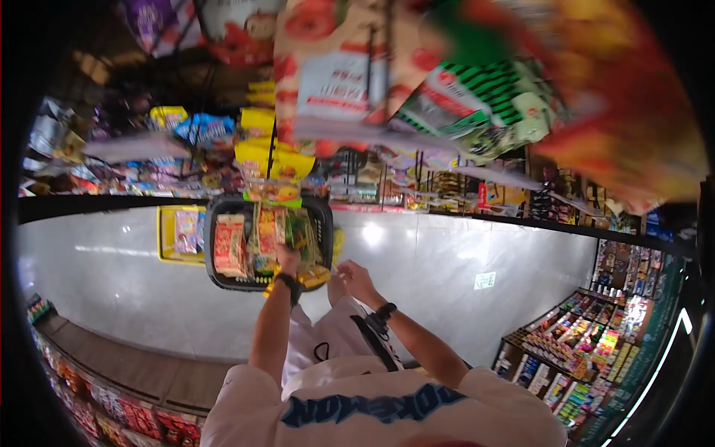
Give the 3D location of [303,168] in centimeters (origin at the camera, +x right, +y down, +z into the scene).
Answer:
(-13.0, -13.4, 44.2)

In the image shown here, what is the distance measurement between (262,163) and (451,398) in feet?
1.74

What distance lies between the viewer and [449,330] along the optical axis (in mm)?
1888

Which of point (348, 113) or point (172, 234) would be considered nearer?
point (348, 113)

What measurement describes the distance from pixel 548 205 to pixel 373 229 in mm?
1024

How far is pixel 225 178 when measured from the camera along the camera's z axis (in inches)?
28.78

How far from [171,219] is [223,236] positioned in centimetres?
52.2

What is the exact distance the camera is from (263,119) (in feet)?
1.21

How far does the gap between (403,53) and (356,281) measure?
20.45 inches

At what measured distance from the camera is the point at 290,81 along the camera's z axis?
0.21 metres

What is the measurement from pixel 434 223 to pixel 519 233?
1063 mm

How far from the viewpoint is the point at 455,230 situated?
5.554 ft

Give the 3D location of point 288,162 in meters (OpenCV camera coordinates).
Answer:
(-0.158, -0.143, 0.423)

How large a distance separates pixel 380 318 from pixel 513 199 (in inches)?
24.90

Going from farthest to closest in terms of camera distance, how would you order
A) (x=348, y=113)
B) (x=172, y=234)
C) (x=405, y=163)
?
(x=172, y=234), (x=405, y=163), (x=348, y=113)

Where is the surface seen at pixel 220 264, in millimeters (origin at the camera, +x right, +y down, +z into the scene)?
(-581, 120, 771)

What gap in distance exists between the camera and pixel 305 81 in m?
0.22

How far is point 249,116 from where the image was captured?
0.37 m

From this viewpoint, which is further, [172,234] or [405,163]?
[172,234]

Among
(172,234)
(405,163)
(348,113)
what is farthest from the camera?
(172,234)

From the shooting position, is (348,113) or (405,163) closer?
(348,113)

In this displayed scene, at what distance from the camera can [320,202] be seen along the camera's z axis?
92.1 centimetres

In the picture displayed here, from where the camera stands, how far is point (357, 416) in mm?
227
